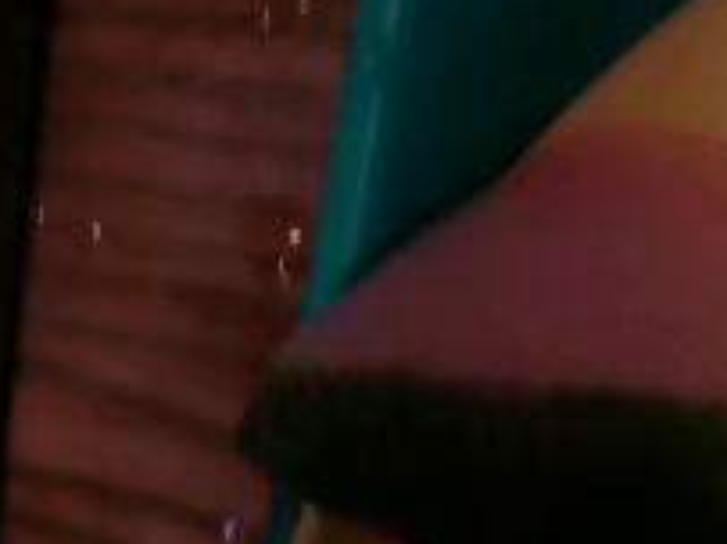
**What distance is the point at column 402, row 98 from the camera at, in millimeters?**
95 mm

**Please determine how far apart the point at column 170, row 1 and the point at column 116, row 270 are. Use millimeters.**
27 mm

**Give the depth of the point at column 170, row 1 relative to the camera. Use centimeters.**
11.4 cm

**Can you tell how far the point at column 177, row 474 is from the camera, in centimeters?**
12.5 cm

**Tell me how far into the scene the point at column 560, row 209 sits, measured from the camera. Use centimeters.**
8.6 cm

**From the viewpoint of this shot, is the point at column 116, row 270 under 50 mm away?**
No

